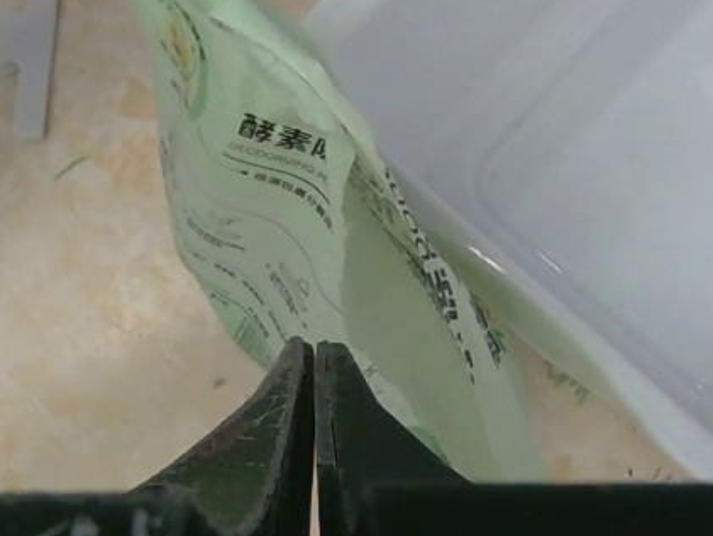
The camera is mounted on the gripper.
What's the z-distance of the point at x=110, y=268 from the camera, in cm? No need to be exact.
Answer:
47 cm
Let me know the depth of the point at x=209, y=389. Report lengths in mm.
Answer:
439 mm
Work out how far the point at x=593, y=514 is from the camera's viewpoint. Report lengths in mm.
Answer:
34 mm
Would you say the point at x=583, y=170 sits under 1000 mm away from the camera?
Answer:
Yep
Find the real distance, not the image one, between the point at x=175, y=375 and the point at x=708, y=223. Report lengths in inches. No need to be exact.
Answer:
13 in
